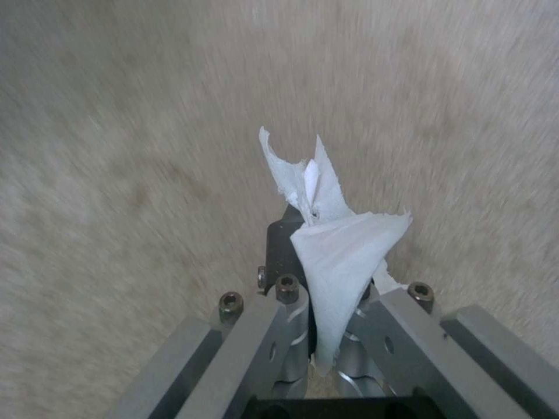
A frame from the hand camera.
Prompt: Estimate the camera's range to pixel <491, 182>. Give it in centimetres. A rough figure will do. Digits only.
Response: 24

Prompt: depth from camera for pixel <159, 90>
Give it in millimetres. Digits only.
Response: 239

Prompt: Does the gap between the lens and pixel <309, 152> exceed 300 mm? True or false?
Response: false

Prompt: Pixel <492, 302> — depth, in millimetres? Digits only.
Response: 230

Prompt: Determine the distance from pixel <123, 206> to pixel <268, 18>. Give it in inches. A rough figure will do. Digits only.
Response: 7

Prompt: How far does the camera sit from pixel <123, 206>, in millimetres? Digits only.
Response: 229

